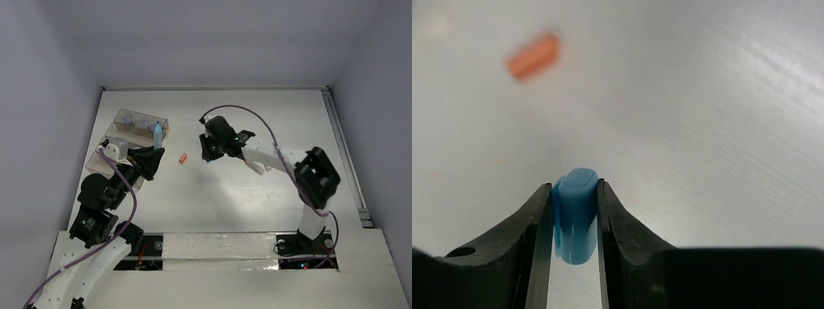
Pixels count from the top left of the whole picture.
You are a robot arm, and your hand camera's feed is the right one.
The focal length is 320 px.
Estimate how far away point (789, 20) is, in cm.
19.6
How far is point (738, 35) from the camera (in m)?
0.204
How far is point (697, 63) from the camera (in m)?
0.214
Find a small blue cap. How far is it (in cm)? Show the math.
Location: (576, 223)
Endpoints: (572, 264), (575, 169)
Span in the image = sqrt((575 - 572)^2 + (264 - 169)^2) = 95 px
Actual span ≈ 4.4 cm
Depth = focal length * actual span / span in the image = 320 * 4.4 / 95 = 14.8 cm
